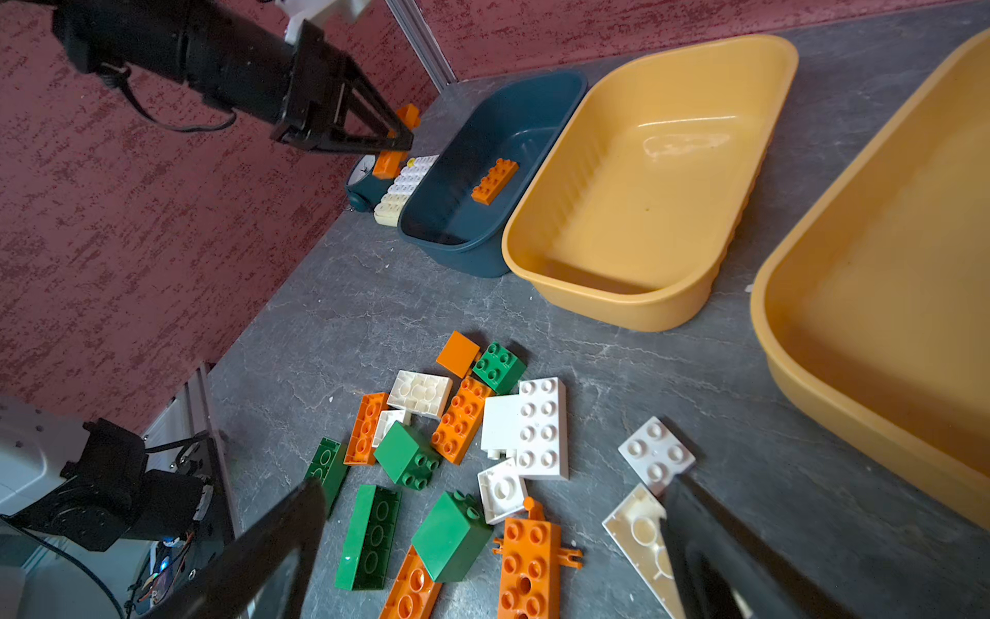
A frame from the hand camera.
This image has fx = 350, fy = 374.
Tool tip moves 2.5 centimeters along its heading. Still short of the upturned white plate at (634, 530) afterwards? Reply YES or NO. YES
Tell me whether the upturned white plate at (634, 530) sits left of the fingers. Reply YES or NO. NO
